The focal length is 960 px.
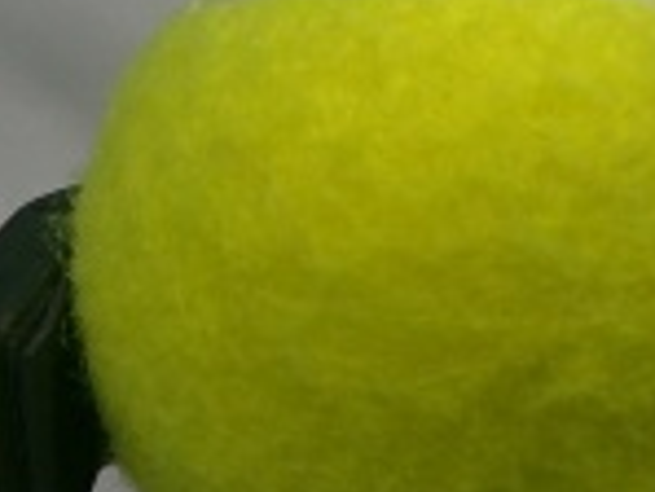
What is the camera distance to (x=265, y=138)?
2.18 inches

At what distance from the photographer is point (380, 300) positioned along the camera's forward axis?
52 mm

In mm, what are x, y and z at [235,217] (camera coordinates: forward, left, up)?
(55, 5, 2)

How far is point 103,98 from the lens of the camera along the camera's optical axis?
204mm

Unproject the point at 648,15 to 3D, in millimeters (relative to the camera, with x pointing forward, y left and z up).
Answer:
(58, -20, 14)

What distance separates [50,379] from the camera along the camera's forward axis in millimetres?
75

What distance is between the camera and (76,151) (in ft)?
0.632

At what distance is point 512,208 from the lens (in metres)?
0.050

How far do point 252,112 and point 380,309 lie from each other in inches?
0.58

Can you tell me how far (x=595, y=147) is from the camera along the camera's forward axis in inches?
2.04

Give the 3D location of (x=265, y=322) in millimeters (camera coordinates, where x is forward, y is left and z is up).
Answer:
(54, 3, -4)

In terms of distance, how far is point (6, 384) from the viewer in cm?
7.1

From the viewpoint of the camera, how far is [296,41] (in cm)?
5.9
